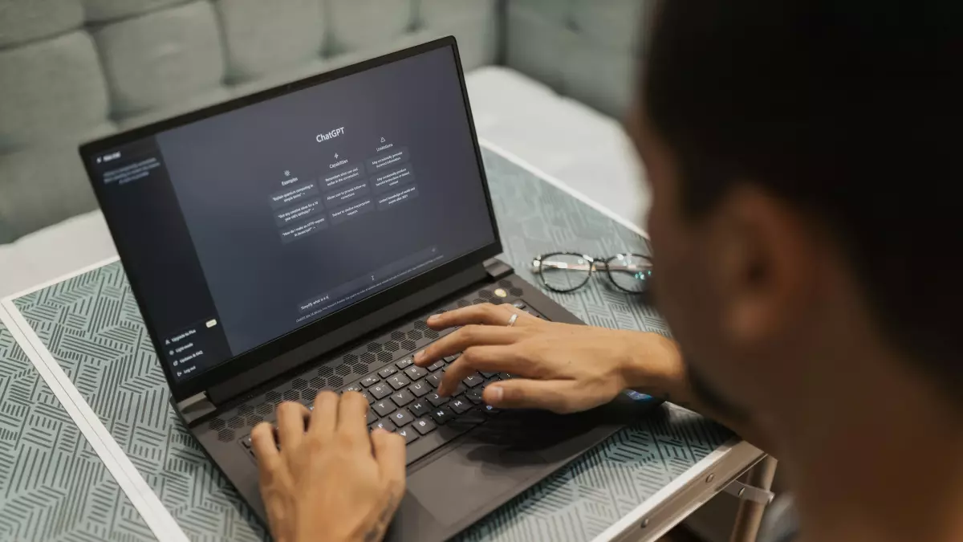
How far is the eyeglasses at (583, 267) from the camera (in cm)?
103.6
